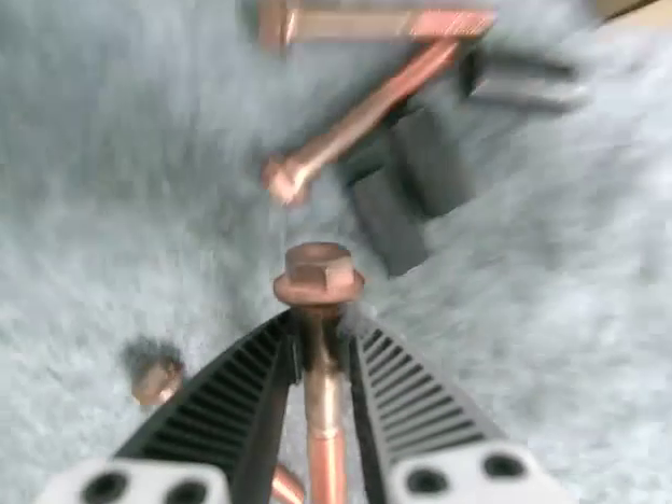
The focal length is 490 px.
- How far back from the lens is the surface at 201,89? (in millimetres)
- Its depth is about 162 millimetres.
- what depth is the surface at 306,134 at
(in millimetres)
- 167 millimetres.
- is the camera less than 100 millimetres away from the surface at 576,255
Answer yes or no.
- no
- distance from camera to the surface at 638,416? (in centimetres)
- Somewhere near 19.1 centimetres.
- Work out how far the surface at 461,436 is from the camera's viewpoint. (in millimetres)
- Depth: 85 millimetres.
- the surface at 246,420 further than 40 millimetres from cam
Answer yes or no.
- yes
